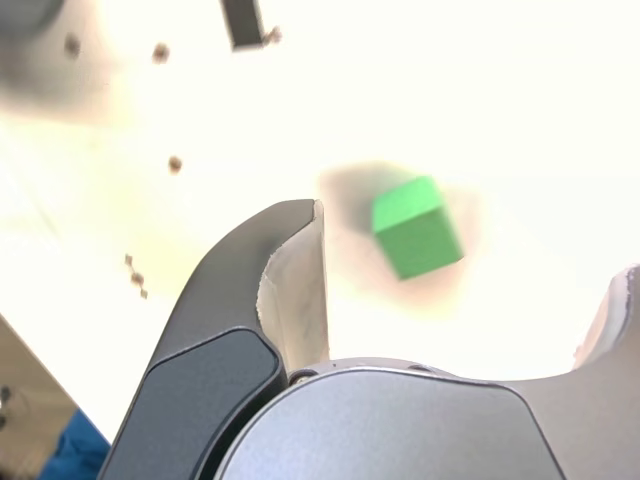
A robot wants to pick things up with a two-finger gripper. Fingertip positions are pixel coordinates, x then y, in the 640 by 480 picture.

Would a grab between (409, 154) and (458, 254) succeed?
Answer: Yes

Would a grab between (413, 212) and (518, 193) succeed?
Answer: No

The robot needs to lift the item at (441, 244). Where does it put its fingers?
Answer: [[368, 235], [464, 198]]

